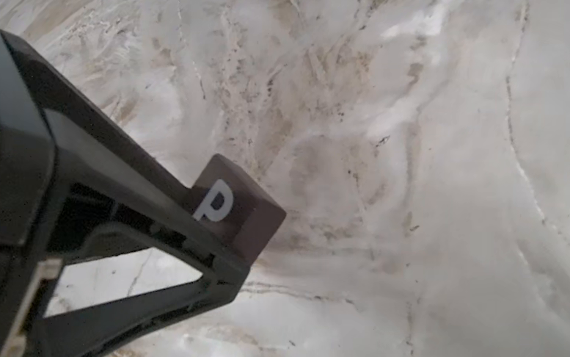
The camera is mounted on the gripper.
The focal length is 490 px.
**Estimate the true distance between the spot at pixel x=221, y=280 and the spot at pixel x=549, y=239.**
approximately 10.4 centimeters

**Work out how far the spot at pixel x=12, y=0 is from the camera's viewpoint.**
approximately 38.3 centimeters

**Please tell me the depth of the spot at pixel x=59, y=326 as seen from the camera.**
approximately 12.8 centimeters

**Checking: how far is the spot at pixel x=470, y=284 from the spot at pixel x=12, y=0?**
approximately 37.4 centimeters

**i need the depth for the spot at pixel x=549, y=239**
approximately 15.0 centimeters

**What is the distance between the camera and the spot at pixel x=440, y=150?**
approximately 18.1 centimeters

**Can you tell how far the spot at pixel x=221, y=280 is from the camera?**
approximately 14.9 centimeters

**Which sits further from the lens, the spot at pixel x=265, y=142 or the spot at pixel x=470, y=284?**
the spot at pixel x=265, y=142

